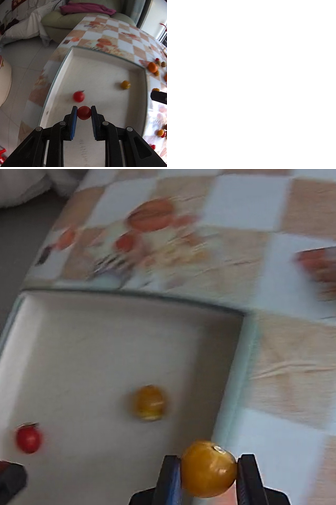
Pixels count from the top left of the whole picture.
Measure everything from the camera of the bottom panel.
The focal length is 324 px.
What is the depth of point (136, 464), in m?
0.201
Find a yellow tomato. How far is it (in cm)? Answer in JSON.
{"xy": [209, 469], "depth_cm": 11.4}
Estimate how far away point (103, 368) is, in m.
0.228
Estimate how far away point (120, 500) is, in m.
0.199
